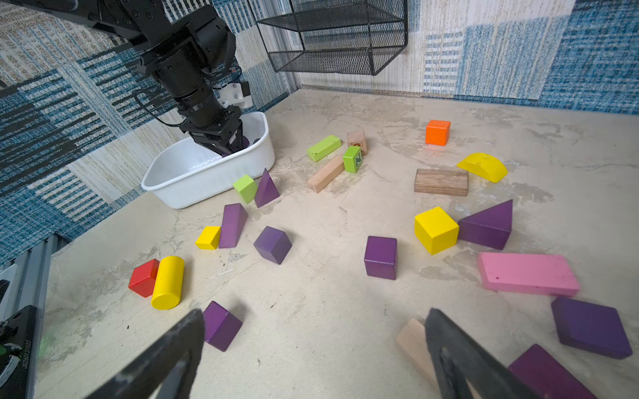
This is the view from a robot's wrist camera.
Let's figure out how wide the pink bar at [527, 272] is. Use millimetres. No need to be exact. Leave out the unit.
32
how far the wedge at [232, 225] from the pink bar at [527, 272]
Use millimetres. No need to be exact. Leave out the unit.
339
